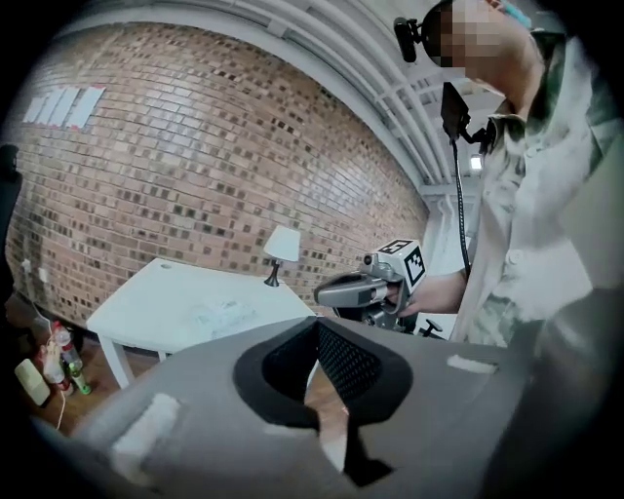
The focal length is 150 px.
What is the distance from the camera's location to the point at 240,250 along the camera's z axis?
0.813m

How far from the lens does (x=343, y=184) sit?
3.718 ft

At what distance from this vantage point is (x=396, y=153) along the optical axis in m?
1.467

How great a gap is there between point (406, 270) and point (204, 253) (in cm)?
89.2

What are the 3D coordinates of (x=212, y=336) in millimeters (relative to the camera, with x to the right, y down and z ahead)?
(-273, 244, 318)

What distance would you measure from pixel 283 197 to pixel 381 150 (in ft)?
4.101

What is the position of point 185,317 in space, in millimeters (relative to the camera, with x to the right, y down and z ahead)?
(-383, 212, 338)

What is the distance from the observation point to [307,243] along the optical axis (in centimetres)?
105.7

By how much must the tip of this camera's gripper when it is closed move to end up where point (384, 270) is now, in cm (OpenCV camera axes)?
(10.5, -1.7, 10.7)

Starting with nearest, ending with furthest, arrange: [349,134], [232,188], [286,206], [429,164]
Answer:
[232,188] → [286,206] → [349,134] → [429,164]

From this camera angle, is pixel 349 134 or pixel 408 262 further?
pixel 349 134

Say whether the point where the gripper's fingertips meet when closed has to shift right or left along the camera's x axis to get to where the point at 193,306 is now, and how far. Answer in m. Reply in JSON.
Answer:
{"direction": "left", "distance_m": 0.411}

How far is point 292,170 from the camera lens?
88.4 cm

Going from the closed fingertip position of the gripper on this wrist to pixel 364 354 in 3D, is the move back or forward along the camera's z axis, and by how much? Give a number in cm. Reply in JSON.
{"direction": "back", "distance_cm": 4.4}

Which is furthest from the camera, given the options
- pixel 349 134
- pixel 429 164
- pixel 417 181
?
pixel 417 181

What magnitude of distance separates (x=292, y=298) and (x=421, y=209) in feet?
8.644

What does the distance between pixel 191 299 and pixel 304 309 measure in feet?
1.561

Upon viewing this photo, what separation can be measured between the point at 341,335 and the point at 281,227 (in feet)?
2.503

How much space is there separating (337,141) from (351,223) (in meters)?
0.693

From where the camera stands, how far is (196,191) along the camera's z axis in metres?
0.623

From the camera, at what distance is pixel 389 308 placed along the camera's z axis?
214 millimetres

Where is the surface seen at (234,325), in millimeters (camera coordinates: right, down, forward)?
(-232, 231, 376)

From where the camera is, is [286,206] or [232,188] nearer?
[232,188]

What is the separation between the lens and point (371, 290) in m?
0.202

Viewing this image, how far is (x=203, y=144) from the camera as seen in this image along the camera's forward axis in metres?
0.578

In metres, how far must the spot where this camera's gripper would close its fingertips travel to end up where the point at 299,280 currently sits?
0.997

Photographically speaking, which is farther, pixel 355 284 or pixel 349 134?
pixel 349 134
